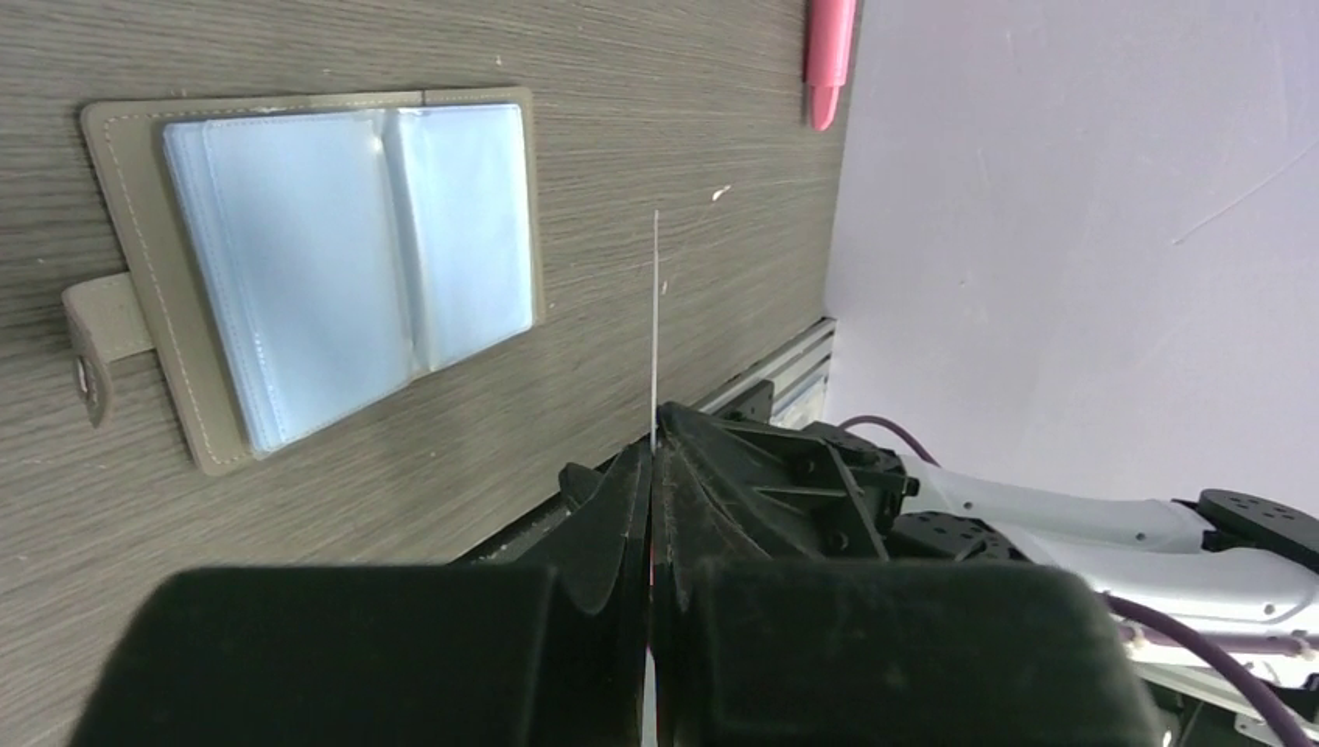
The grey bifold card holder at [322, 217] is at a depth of 20.5 cm.
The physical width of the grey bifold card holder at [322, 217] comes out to 10.4 cm.
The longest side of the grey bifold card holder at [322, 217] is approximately 16.6 cm.
